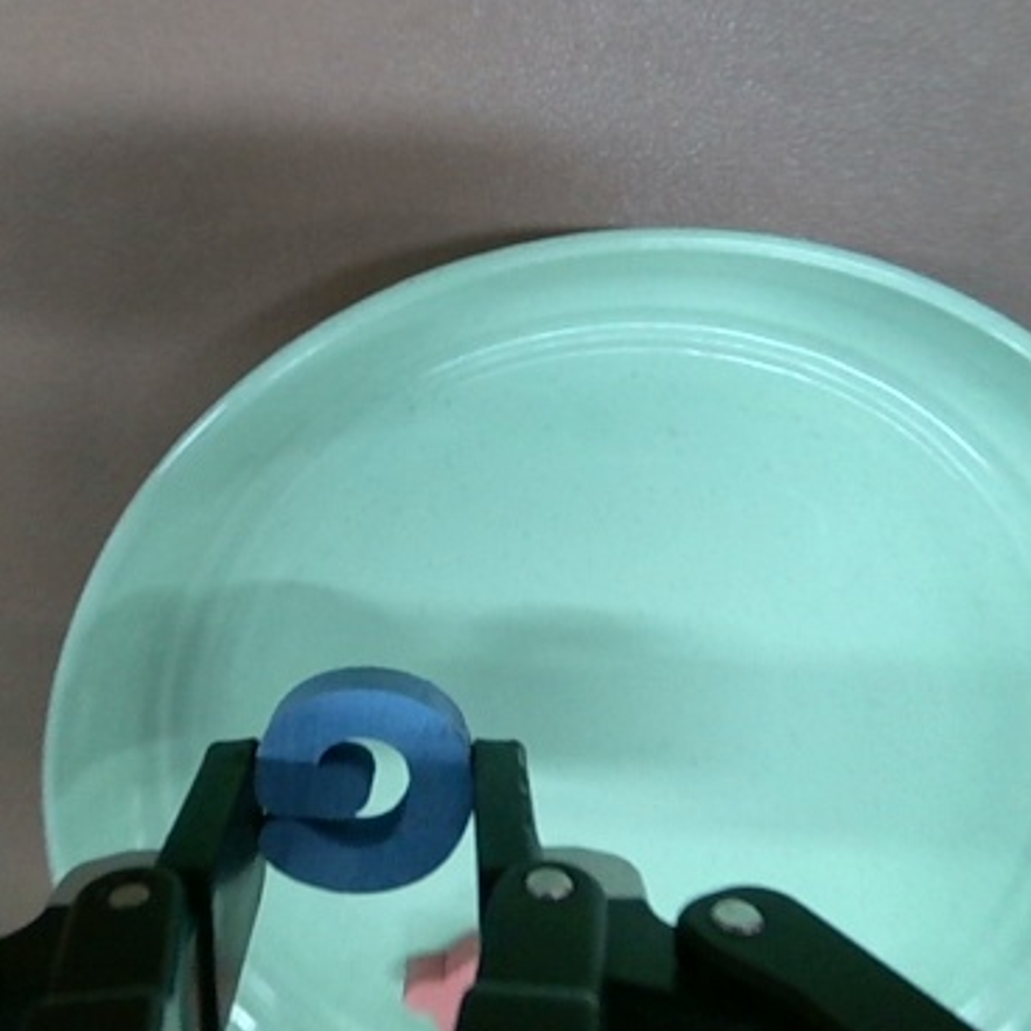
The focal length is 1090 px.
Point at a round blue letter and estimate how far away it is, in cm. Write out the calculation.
Pixel: (346, 819)
Edges: (364, 668), (364, 892)
Size in the image = 892 - 668 = 224 px
Physical size ≈ 3.1 cm
Distance from the camera = focal length × physical size / size in the image = 1090 × 3.1 / 224 = 15.1 cm
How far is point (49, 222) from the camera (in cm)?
18.2
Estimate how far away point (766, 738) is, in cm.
19.6
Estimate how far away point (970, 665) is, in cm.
19.0
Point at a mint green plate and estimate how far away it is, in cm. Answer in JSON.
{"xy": [794, 455], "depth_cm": 18.4}
